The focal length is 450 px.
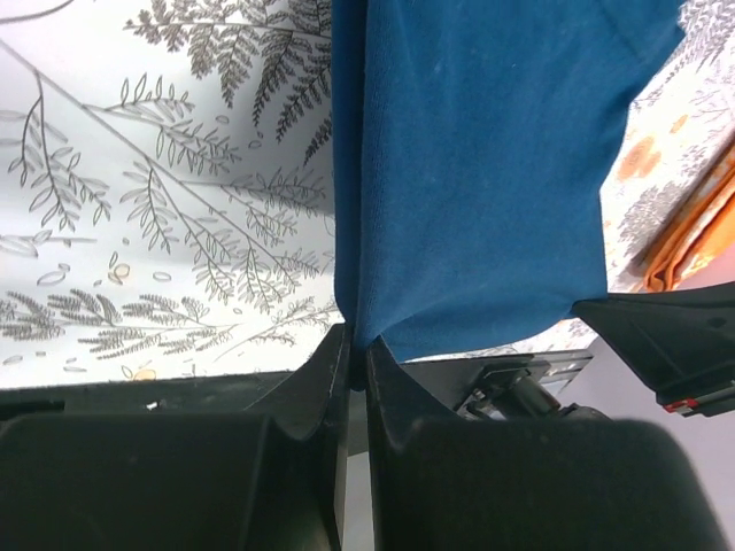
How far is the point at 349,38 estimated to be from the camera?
0.151 m

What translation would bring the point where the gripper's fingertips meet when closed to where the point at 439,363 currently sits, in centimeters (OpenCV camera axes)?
(7.8, 6.1, 27.6)

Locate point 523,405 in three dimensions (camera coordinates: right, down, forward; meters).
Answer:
(0.200, 0.153, 0.544)

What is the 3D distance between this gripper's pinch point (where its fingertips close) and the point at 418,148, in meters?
0.085

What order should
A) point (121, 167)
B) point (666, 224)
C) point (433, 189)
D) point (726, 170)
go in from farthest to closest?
point (666, 224) > point (726, 170) > point (433, 189) > point (121, 167)

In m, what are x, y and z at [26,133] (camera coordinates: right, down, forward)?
(-0.099, -0.044, 0.132)

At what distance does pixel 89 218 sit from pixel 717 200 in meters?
0.617

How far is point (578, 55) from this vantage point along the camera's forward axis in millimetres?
240

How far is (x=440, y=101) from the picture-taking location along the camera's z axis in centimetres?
19.2

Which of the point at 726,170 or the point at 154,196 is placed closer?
the point at 154,196

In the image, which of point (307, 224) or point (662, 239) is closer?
point (307, 224)

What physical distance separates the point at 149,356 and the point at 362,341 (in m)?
0.136

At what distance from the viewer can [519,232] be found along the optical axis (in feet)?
0.865

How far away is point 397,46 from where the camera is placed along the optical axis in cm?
15.6

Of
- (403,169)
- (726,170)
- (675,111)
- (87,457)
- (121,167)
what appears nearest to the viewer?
(87,457)

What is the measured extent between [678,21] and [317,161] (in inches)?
10.39

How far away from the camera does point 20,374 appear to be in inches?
7.09

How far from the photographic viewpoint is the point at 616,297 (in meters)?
0.306

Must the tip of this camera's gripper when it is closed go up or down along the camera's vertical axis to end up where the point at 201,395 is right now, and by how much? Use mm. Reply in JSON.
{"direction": "down", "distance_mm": 48}

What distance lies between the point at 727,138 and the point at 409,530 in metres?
0.640

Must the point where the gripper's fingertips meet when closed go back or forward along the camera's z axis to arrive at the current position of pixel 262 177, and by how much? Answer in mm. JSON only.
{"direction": "forward", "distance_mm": 39}

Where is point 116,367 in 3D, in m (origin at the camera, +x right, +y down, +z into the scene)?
(-0.112, 0.041, 0.206)

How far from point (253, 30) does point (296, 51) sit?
0.018 m

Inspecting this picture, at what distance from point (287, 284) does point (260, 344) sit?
43 mm

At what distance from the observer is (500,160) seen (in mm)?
234

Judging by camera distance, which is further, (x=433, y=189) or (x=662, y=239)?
(x=662, y=239)

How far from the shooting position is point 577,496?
0.030 m
